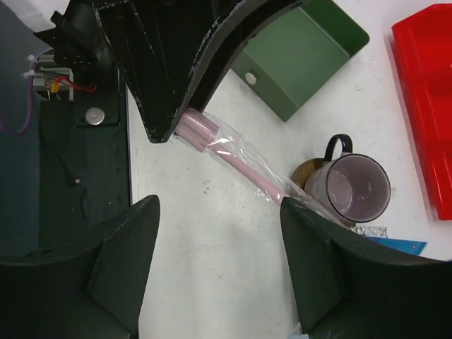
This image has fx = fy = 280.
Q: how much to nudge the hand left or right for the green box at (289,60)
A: 4.8 inches right
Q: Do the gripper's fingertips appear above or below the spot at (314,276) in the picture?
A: above
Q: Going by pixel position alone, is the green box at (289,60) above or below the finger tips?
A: above
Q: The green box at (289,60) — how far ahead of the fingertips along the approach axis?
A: 15.5 inches
